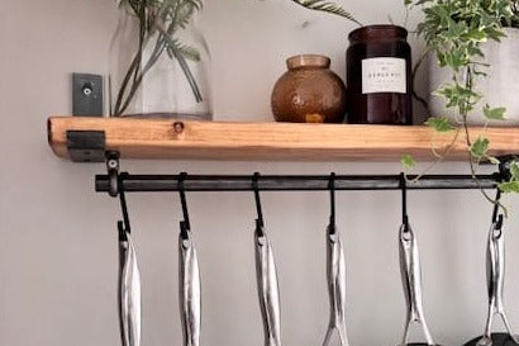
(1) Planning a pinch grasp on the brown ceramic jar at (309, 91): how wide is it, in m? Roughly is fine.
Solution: 0.1 metres
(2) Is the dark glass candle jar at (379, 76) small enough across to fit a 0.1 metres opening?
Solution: yes
